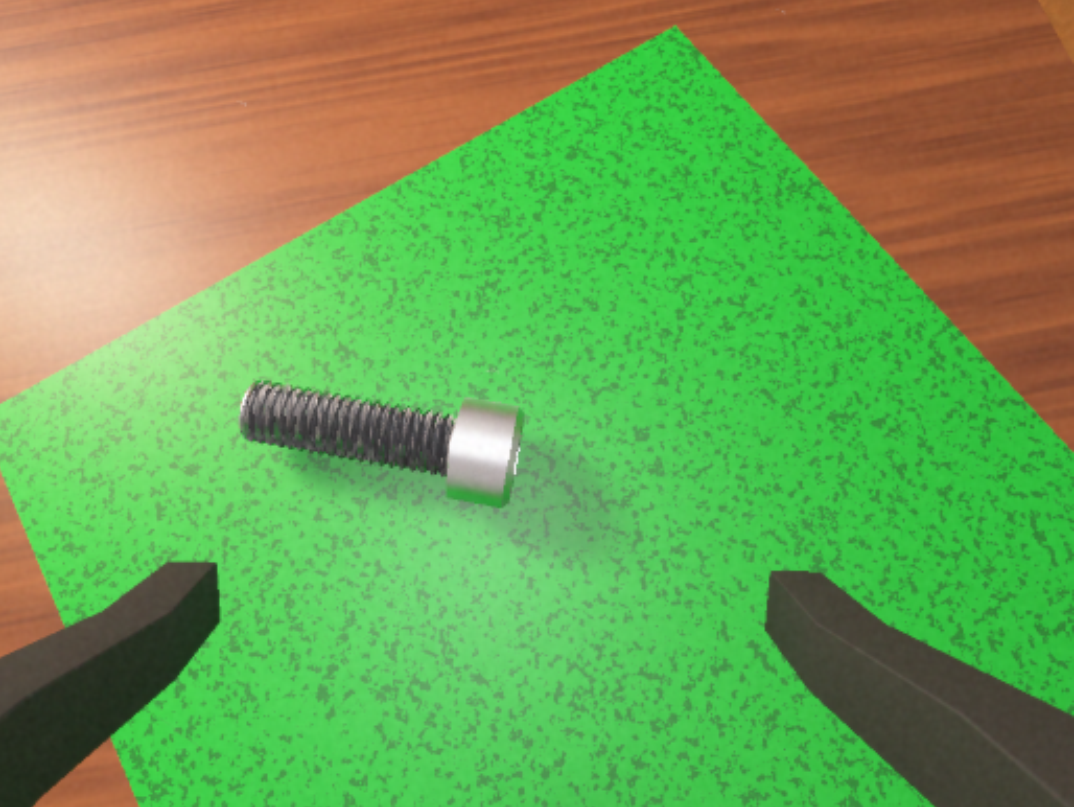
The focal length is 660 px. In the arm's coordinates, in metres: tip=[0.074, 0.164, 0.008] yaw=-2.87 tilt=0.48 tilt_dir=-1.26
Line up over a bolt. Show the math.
Bolt: pixel (393, 435)
Where the gripper would land: (497, 591)
Gap right in the picture ≈ -0.030 m
Gap up in the picture ≈ 0.044 m
Picture right, in the arm's axes = (cos(yaw), sin(yaw)) = (cos(-2.87), sin(-2.87)) = (-0.963, -0.268)
Picture up, in the arm's axes = (-sin(yaw), cos(yaw)) = (0.268, -0.963)
Move = gap right × picture right + gap up × picture up = -0.030 × (-0.963, -0.268) + 0.044 × (0.268, -0.963) = (0.041, -0.034) m
Target = tip + move = (0.074, 0.164) + (0.041, -0.034) = (0.115, 0.130) m
Length of the move = √(0.041² + (-0.034)²) = 0.053 m
Lined up already (within 0.02 m)? 0.053 ≥ 0.02, so no
